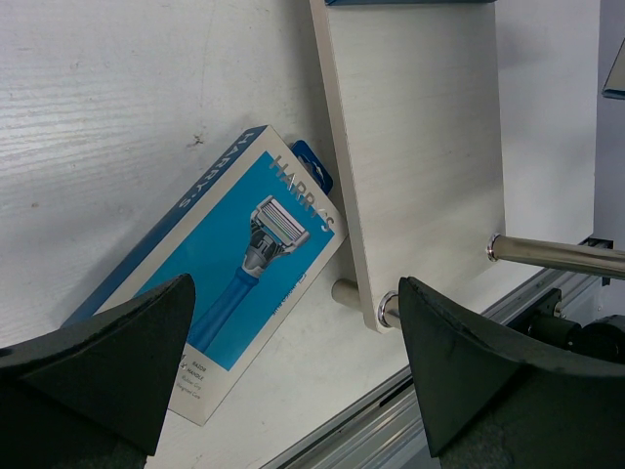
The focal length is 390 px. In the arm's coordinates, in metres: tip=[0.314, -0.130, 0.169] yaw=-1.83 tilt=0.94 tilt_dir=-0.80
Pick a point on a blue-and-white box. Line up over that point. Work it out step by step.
Blue-and-white box: at (255, 230)
Going straight down, the gripper lands at: (196, 246)
Gap right in the picture ≈ 0.042 m
Gap up in the picture ≈ 0.008 m
Picture right, in the arm's axes = (cos(yaw), sin(yaw)) = (cos(-1.83), sin(-1.83)) = (-0.256, -0.967)
Picture up, in the arm's axes = (-sin(yaw), cos(yaw)) = (0.967, -0.256)
Move = gap right × picture right + gap up × picture up = 0.042 × (-0.256, -0.967) + 0.008 × (0.967, -0.256) = (-0.003, -0.043) m
Target = tip + move = (0.314, -0.130) + (-0.003, -0.043) = (0.311, -0.173) m
Distance to move = √((-0.003)² + (-0.043)²) = 0.043 m
Lined up before the move (within 0.02 m)? 0.043 ≥ 0.02, so no
